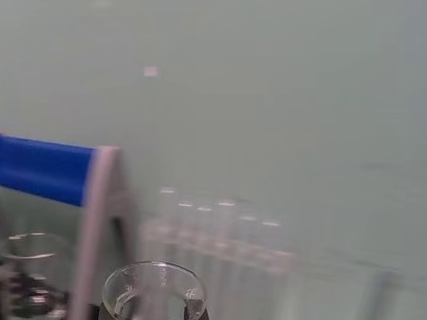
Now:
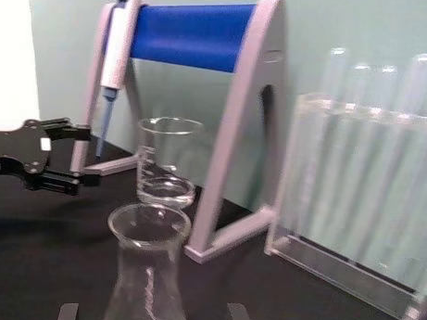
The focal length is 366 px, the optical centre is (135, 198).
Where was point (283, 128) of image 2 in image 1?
[135, 245]
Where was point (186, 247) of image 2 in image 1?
out of view
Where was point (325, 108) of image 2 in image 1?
[164, 236]
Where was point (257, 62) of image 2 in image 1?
[103, 202]
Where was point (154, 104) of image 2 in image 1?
[16, 216]
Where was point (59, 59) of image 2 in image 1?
out of view
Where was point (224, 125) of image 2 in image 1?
[81, 257]
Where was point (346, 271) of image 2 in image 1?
out of view
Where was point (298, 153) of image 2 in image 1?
hidden
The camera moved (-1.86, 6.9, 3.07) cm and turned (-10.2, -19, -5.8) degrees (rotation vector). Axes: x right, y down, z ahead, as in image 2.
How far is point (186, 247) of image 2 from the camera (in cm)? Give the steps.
Match in image 1: out of view, so can't triangulate
Depth ≈ 42.9 cm
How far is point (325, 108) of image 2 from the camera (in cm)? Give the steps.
Match in image 1: (164, 236)
Lens distortion: small
Corrected for the turn = (164, 236) rotated by (10.2, 19, 5.8) degrees = (293, 180)
Parallax in y = 180 - 108 = 72 px
Pixels from centre = 180 - 198 = -18 px
Depth = (focal length × move down - pixels from centre × move ahead) / parallax = (366 × 6.9 - (-18) × 3.07) / 72 = (2525.4 - (-55.26)) / 72 = 2580.66 / 72 = 35.8 cm
